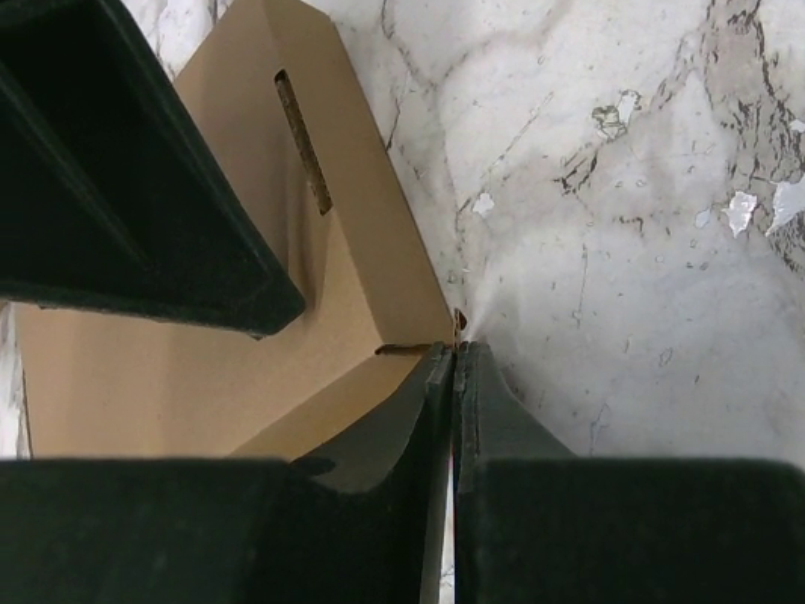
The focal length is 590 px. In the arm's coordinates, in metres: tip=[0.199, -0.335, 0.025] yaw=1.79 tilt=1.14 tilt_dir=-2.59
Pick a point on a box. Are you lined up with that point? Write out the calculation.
Box: at (117, 387)
Spot straight below the gripper: (488, 357)
Error right in the image ≈ -0.135 m
Error up in the image ≈ -0.008 m
Image right, in the arm's axes = (cos(yaw), sin(yaw)) = (cos(1.79), sin(1.79)) = (-0.217, 0.976)
Image up, in the arm's axes = (-sin(yaw), cos(yaw)) = (-0.976, -0.217)
Move = error right × image right + error up × image up = -0.135 × (-0.217, 0.976) + (-0.008) × (-0.976, -0.217) = (0.037, -0.130) m
Target = tip + move = (0.199, -0.335) + (0.037, -0.130) = (0.236, -0.465) m
Length of the move = √(0.037² + (-0.130)²) = 0.135 m
Lined up (within 0.02 m)? 0.135 ≥ 0.02, so no
